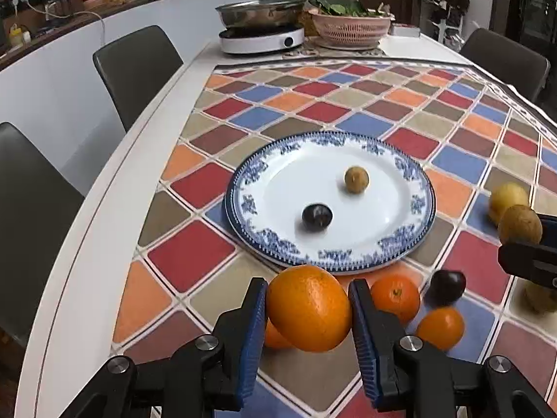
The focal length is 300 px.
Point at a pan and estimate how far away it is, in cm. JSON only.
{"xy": [261, 14], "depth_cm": 66.3}
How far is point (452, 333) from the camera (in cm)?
18.1
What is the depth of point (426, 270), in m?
0.250
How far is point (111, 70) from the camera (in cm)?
63.0
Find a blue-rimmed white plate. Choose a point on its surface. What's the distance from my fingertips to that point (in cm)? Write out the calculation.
Where the fingertips would meet: pixel (307, 289), depth ≈ 13.1 cm
Blue-rimmed white plate: pixel (390, 239), depth ≈ 26.4 cm
Forward = object depth - fingertip depth = 26.4 - 13.1 = 13.3 cm
Right of the fingertips ≈ 7.4 cm
Down from the fingertips ≈ -0.9 cm
Total distance = √(forward² + right² + down²) = √(13.3² + 7.4² + (-0.9)²) = 15.2 cm
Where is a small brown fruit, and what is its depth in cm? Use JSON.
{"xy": [356, 179], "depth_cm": 30.7}
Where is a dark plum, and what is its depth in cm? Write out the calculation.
Pixel: (316, 217)
Edge pixels: (302, 218), (332, 218)
Size in pixels = 332 - 302 = 30 px
True size ≈ 2.8 cm
Distance = focal length · true size / size in pixels = 300 · 2.8 / 30 = 28.0 cm
